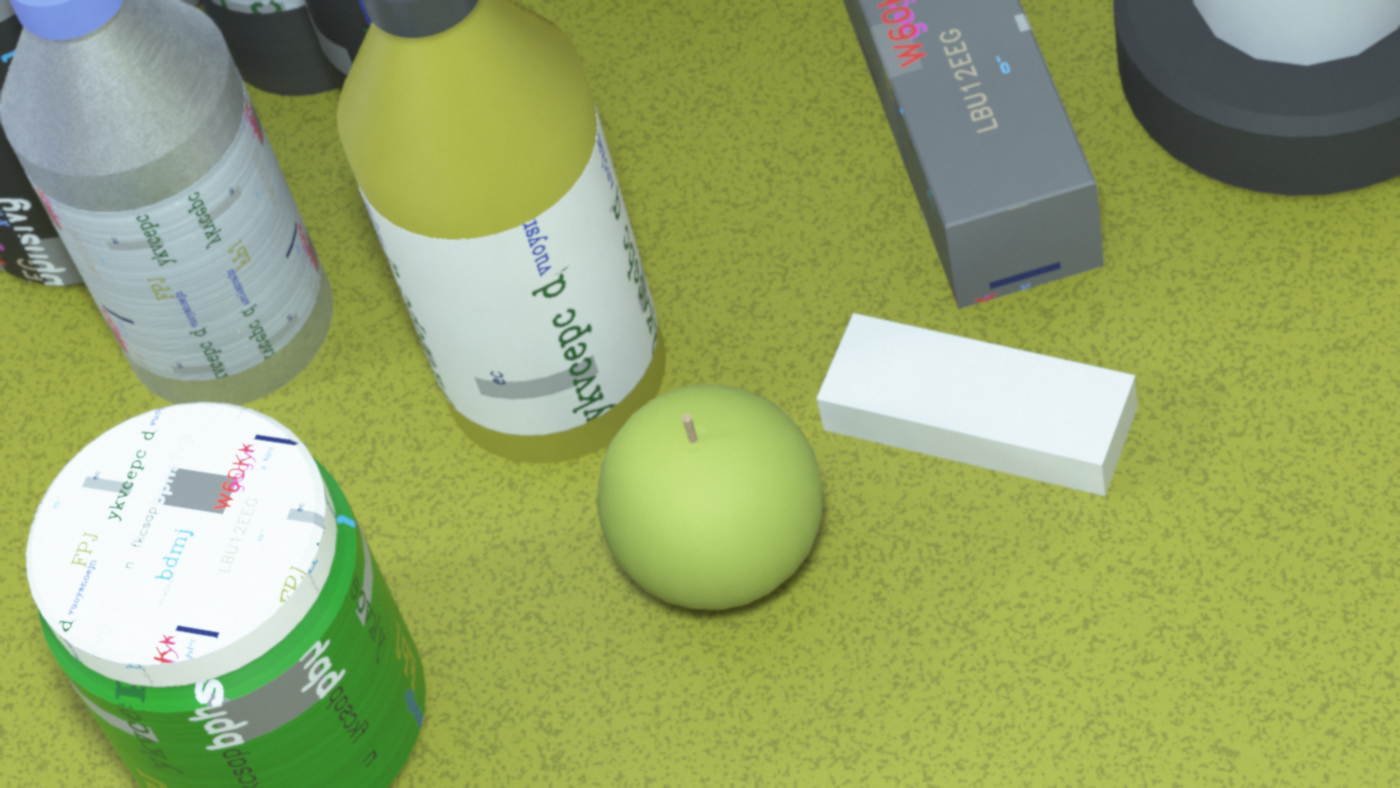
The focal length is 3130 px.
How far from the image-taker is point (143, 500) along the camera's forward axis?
78.4 cm

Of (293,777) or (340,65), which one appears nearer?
(293,777)

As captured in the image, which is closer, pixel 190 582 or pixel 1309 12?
pixel 190 582

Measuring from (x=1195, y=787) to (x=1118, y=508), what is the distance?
8.8cm

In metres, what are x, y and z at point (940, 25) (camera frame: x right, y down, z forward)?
(0.070, -0.107, 0.912)

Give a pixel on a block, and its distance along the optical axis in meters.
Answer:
[979, 403], 0.864 meters

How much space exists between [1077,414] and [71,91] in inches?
11.20

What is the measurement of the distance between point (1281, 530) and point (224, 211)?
302 mm

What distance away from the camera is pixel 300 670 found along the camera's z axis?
77.6cm

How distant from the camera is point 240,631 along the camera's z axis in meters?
0.758

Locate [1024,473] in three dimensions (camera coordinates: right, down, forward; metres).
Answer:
(0.090, 0.022, 0.865)

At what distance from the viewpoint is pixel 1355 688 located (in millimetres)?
814

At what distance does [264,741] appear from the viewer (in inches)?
31.04

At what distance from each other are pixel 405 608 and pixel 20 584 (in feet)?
0.382

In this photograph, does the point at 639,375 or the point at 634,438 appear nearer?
the point at 634,438

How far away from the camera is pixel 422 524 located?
0.890m

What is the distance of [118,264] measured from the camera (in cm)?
86.9

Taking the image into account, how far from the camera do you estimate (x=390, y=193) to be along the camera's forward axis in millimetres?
802
